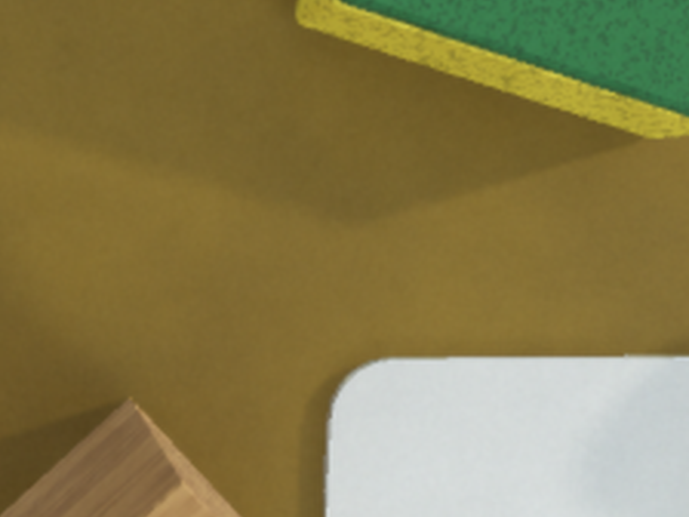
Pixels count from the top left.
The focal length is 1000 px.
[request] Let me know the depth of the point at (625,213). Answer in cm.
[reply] Looking through the camera, the point at (625,213) is about 27.0 cm away.
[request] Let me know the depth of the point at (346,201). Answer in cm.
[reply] Looking through the camera, the point at (346,201) is about 24.6 cm away.
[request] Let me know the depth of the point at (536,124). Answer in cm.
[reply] Looking through the camera, the point at (536,124) is about 26.0 cm away.
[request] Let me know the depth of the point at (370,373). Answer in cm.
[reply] Looking through the camera, the point at (370,373) is about 24.8 cm away.
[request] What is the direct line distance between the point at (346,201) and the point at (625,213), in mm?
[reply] The vector from the point at (346,201) to the point at (625,213) has a length of 73 mm.
